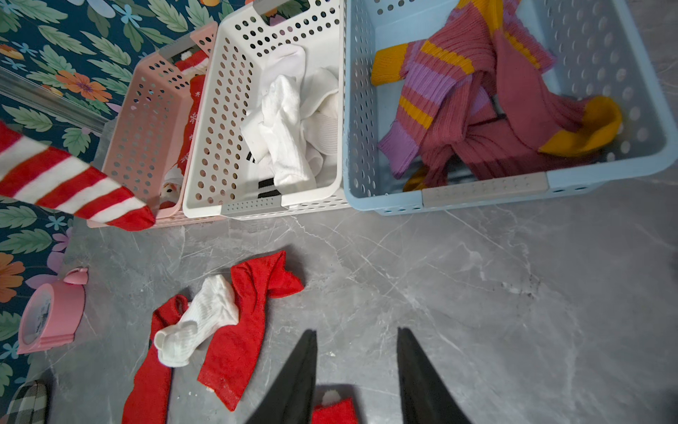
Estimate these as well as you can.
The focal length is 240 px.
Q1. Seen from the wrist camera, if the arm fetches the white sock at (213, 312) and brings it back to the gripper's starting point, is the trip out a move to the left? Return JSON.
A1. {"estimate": "yes"}

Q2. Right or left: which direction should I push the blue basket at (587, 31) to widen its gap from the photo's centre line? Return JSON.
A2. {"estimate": "right"}

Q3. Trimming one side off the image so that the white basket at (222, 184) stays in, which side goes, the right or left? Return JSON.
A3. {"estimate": "right"}

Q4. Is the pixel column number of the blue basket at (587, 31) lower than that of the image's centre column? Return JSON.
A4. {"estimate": "no"}

